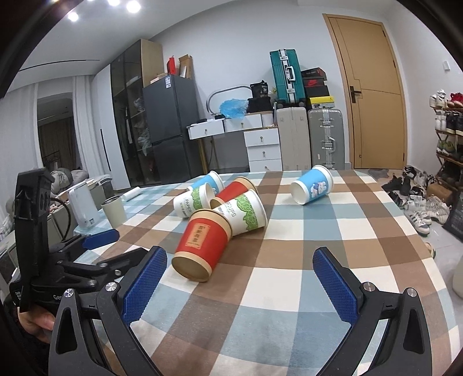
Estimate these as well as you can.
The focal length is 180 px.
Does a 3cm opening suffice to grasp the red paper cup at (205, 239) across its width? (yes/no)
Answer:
no
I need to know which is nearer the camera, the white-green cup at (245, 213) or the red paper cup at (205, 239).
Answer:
red paper cup
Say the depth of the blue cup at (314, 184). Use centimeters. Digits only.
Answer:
36.9
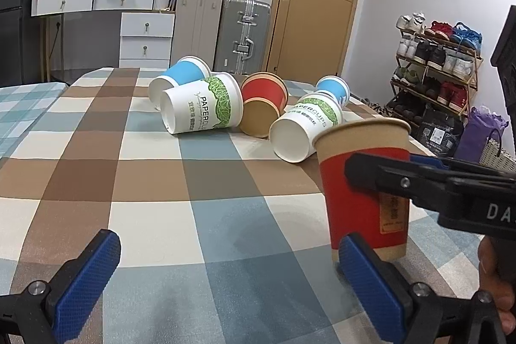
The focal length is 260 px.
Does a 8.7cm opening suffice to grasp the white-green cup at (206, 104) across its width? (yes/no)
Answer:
yes
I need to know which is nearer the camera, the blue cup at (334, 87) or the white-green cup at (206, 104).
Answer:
white-green cup
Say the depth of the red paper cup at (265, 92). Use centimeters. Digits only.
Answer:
36.0
